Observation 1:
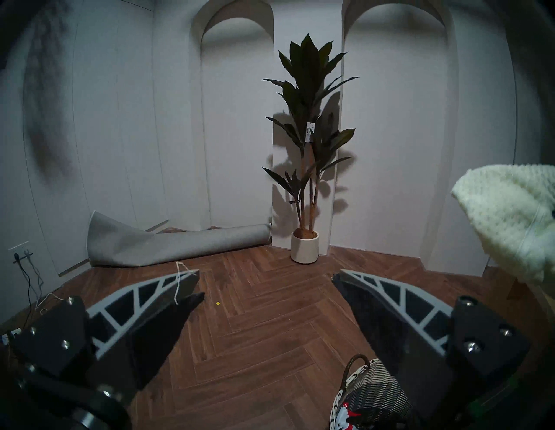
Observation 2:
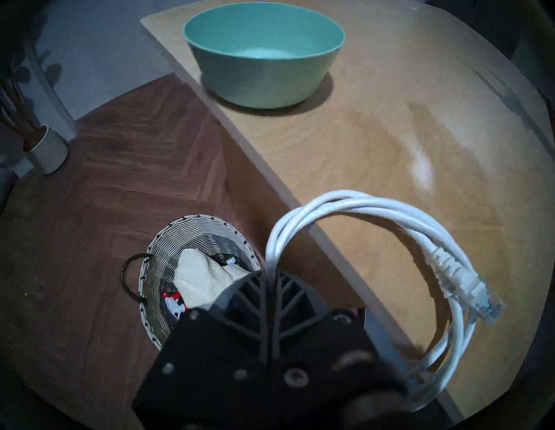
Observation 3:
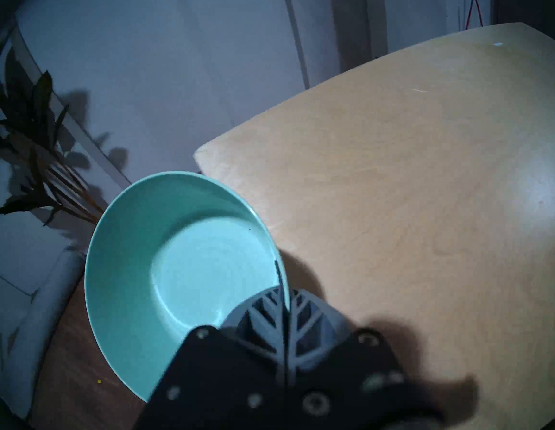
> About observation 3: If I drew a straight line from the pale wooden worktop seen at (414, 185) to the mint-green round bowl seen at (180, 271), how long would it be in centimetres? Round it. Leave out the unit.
21
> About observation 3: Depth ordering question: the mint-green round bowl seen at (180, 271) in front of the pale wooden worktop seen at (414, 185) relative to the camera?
yes
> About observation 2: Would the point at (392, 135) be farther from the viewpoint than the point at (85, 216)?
no
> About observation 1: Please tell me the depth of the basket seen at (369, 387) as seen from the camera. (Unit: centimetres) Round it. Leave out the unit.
56
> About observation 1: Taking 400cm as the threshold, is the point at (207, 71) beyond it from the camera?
no
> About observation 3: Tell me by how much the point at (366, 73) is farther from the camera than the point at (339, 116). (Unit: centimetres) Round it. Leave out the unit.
6
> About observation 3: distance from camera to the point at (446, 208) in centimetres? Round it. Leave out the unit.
18
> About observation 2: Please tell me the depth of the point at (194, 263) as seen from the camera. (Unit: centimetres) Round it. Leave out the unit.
60
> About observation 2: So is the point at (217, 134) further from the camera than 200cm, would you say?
no
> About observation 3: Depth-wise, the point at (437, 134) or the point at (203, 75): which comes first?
point at (437, 134)
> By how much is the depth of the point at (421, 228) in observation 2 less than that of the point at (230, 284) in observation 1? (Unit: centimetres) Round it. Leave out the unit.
130
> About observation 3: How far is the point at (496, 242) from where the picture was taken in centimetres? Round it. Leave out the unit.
15
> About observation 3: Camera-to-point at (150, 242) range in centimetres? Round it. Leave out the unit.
17
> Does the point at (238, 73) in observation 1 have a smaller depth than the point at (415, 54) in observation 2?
no
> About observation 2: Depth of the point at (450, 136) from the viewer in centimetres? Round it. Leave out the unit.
17
